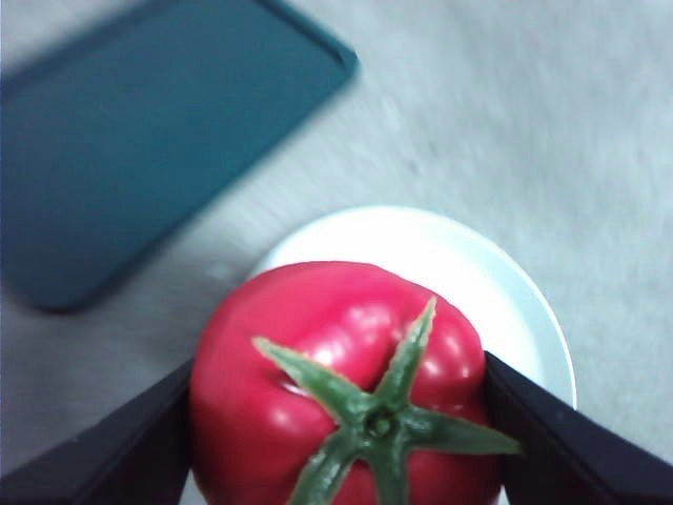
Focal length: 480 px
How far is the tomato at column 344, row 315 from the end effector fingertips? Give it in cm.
3.4 cm
